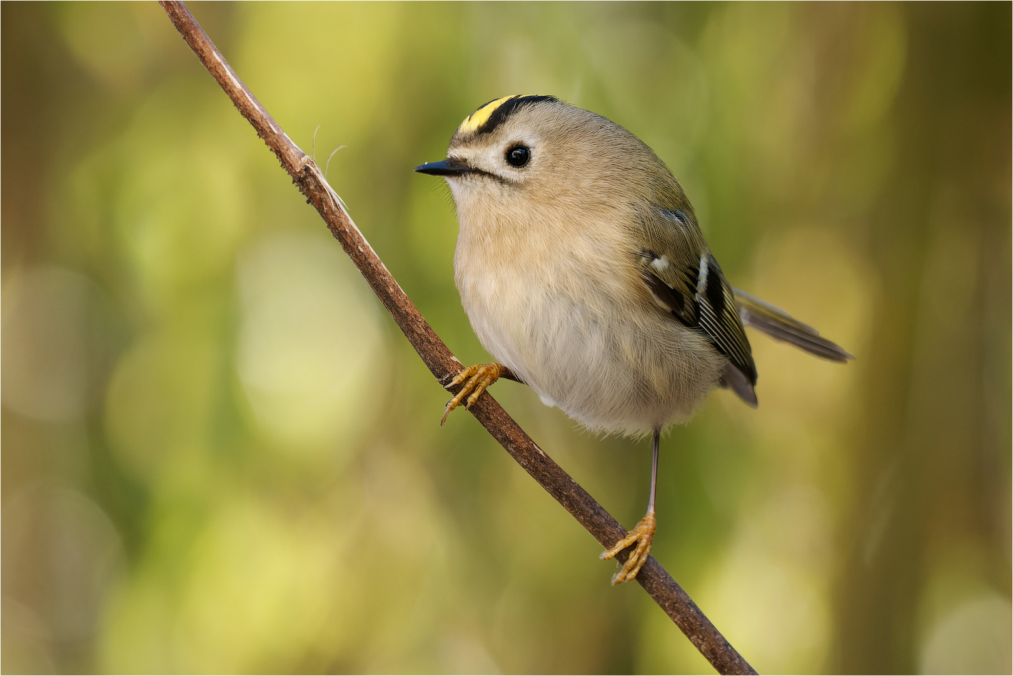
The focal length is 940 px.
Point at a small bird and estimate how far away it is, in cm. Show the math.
Location: (594, 278)
Endpoints: (476, 111), (691, 415)
Size in pixels = sqrt((691 - 476)^2 + (415 - 111)^2) = 372 px
Physical size ≈ 5.8 cm
Depth = focal length * physical size / size in pixels = 940 * 5.8 / 372 = 14.7 cm
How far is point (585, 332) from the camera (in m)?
0.14
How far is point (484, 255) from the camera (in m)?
0.14
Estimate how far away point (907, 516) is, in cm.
18.8
